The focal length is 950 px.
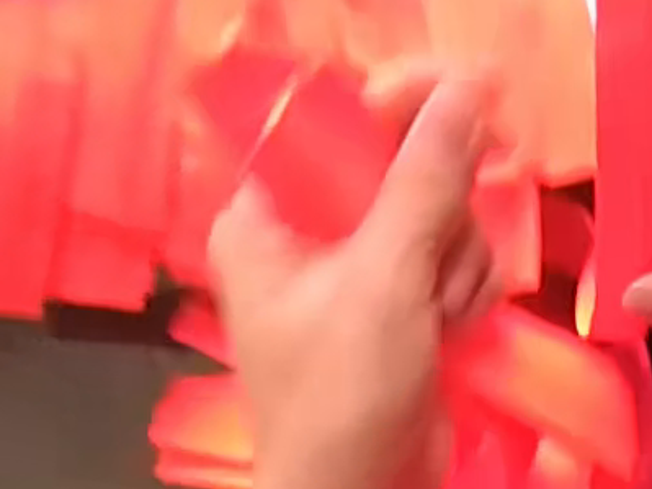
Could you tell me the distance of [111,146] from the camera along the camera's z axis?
40.1cm

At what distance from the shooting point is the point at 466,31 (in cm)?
37.9

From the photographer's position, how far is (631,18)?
0.828 feet

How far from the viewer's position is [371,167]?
0.839 ft

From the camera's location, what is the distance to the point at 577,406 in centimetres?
29.5

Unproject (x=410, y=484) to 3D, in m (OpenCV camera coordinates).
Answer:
(0.023, 0.064, 0.252)

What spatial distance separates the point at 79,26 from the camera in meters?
0.39

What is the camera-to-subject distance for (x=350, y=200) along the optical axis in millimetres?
251

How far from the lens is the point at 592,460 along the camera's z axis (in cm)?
29.4

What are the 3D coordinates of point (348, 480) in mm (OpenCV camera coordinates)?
(7, 57, 233)

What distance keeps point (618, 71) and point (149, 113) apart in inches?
7.86

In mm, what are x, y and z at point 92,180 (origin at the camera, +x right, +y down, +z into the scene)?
(-81, -22, 405)

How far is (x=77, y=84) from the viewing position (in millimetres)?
394

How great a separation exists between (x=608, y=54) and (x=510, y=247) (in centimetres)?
12.8
